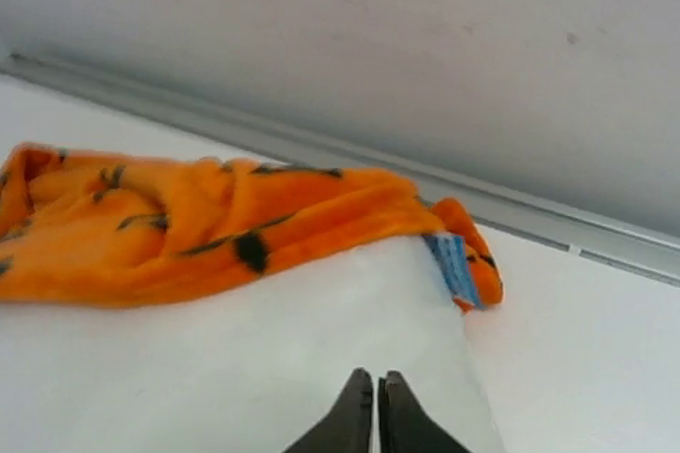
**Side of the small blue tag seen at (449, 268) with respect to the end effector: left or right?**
Right

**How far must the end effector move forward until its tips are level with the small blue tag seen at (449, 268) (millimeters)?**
142 mm

